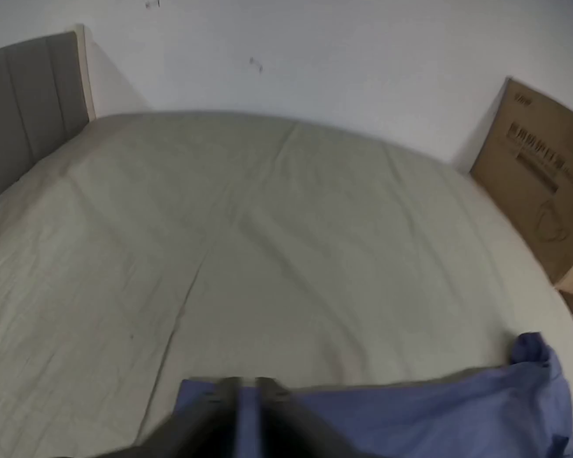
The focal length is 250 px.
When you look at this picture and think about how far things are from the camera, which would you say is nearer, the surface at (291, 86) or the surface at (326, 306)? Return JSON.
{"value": "surface at (326, 306)"}
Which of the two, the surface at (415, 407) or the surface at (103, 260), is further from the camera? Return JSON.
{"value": "surface at (103, 260)"}
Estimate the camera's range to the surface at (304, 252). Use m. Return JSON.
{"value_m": 0.288}
